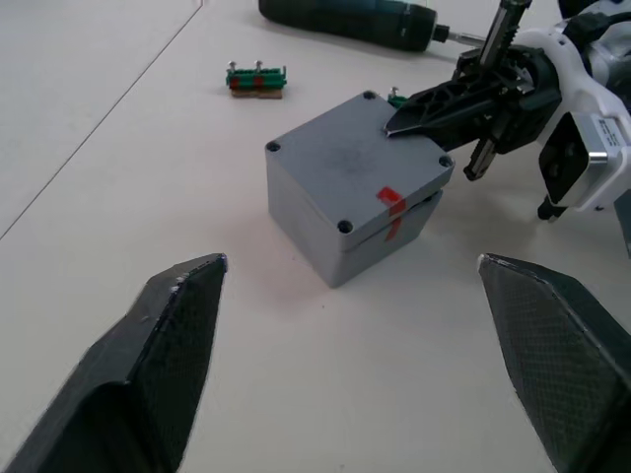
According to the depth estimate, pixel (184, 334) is 72 mm from the camera.
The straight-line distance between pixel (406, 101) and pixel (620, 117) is 101 mm.
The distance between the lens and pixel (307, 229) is 215 mm.
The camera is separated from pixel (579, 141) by 177 mm.
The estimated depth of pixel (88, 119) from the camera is 305 mm.
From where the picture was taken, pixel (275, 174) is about 214 mm away.
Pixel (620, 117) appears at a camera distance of 178 mm.
